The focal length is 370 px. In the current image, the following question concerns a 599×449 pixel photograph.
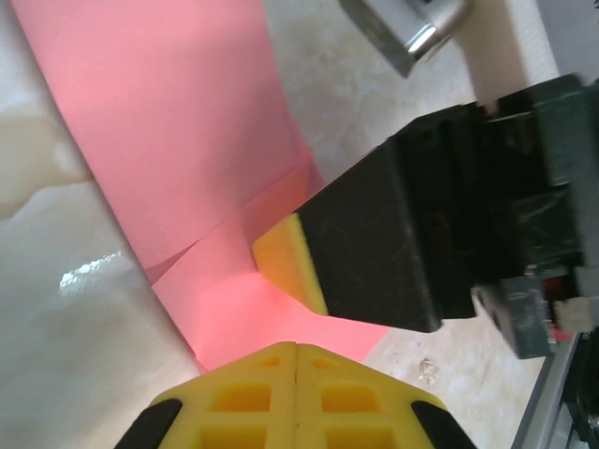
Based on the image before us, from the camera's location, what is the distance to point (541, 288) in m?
0.083

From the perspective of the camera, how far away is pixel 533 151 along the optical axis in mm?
76

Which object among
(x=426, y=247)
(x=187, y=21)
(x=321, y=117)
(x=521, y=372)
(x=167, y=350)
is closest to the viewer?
(x=426, y=247)

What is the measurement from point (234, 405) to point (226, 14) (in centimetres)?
15.7

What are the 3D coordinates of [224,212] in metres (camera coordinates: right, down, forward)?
(-0.028, -0.006, 0.147)

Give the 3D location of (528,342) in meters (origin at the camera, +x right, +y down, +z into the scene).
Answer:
(0.056, 0.027, 0.087)

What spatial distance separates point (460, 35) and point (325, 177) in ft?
0.273

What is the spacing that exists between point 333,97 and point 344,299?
0.124 m

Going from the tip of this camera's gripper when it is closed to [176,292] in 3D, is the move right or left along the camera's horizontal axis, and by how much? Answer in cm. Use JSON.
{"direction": "left", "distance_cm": 4.2}

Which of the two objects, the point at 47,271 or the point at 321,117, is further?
the point at 321,117

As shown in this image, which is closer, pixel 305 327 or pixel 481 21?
pixel 481 21

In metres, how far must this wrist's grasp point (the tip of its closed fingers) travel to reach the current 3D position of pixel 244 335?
0.055

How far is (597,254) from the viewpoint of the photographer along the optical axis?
2.98 inches

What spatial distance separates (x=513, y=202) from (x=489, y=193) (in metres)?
0.016

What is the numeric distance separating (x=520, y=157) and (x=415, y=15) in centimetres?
5.9

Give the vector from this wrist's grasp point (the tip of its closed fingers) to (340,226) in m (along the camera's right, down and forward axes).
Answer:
(0.013, -0.034, 0.015)

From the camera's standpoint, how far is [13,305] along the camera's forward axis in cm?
10.2

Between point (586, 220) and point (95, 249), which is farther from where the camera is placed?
point (95, 249)

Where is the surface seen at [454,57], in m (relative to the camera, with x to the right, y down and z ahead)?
(0.129, -0.137, 0.293)

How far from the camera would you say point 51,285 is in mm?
108

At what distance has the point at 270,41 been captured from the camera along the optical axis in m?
0.175

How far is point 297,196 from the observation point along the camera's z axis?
0.171 metres

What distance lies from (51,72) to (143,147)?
0.114ft

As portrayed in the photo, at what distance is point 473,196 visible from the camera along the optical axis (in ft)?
0.324

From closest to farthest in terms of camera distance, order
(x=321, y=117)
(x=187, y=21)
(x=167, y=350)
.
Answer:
(x=167, y=350), (x=187, y=21), (x=321, y=117)

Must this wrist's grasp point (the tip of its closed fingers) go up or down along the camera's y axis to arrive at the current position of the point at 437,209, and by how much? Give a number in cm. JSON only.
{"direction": "up", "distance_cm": 3.9}

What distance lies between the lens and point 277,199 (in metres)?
0.164
